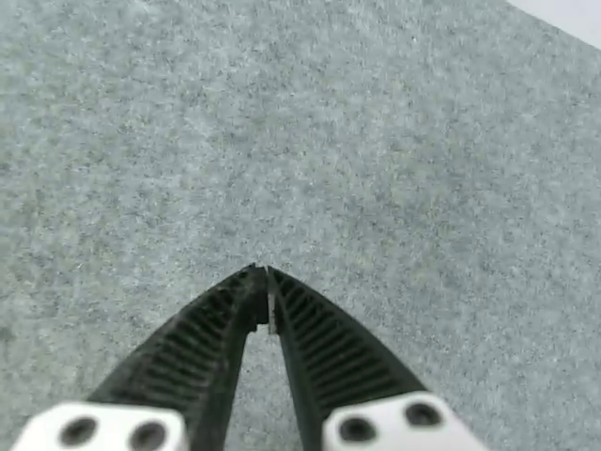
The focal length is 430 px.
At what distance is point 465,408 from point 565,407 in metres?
0.086

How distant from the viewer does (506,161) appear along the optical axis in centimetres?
30.2

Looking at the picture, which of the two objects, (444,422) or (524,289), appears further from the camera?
(524,289)

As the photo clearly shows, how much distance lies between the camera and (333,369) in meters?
0.091

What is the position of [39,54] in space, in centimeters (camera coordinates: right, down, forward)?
(-13.9, -9.0, 23.4)

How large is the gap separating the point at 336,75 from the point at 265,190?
0.088 m

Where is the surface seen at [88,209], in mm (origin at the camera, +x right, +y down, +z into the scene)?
(-113, -5, 236)

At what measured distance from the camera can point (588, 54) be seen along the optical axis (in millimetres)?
324

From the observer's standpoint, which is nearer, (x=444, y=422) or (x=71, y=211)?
(x=444, y=422)

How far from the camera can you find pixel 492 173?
0.299 metres

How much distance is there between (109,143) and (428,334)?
23.0 centimetres

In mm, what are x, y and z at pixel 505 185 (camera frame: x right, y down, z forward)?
(148, -24, 301)

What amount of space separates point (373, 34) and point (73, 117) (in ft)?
0.624

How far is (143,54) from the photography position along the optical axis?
24.6 centimetres

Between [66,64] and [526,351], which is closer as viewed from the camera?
[66,64]

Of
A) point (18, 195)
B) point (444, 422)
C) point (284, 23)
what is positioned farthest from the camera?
point (284, 23)

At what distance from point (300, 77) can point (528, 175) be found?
17.7cm

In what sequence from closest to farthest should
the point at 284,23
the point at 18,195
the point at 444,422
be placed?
the point at 444,422
the point at 18,195
the point at 284,23

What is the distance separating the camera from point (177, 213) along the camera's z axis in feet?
0.809

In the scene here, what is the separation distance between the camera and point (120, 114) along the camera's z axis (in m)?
0.242

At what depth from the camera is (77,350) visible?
230 mm

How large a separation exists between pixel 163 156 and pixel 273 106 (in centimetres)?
7.3

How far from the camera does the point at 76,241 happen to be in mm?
233
